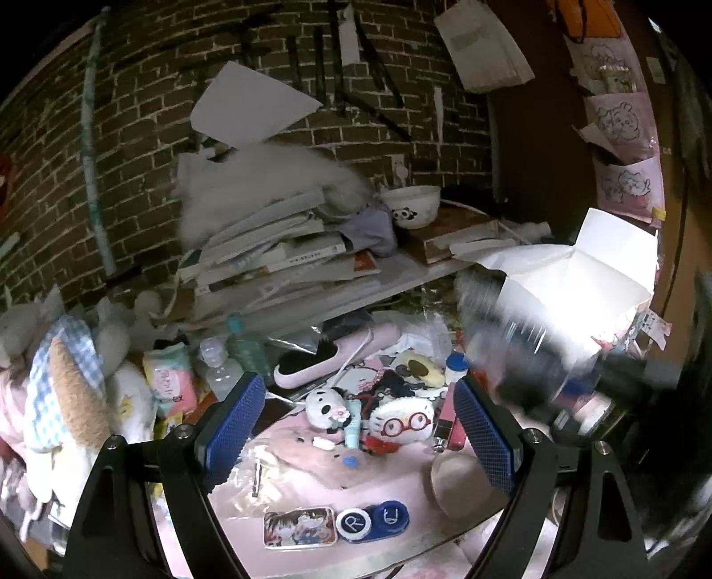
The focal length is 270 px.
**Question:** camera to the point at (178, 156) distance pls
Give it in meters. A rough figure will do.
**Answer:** It's 0.42 m away.

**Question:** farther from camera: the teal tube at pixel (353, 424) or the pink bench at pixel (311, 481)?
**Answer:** I think the teal tube.

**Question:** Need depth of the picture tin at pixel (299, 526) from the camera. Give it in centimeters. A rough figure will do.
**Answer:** Approximately 18 cm.

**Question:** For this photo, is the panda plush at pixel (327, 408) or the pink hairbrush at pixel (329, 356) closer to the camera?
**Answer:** The panda plush, it seems.

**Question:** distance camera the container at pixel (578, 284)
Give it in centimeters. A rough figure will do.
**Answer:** It's 31 cm away.

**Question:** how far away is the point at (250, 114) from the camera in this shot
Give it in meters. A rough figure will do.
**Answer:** It's roughly 0.50 m from the lens.

